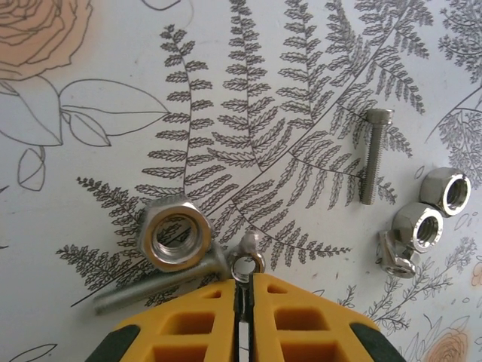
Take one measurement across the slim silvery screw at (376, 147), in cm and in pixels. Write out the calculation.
True size ≈ 3.4 cm
Edge pixels: (372, 202), (379, 108)
Size in pixels = √((379 - 372)² + (202 - 108)²) = 94 px
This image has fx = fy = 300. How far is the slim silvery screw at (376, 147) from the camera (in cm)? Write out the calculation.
Distance = focal length × true size / size in pixels = 300 × 3.4 / 94 = 10.9 cm
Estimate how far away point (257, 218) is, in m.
0.097
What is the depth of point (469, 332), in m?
0.164
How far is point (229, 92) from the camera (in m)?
0.086
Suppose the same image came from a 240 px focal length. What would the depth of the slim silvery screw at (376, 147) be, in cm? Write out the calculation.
Distance = focal length × true size / size in pixels = 240 × 3.4 / 94 = 8.7 cm
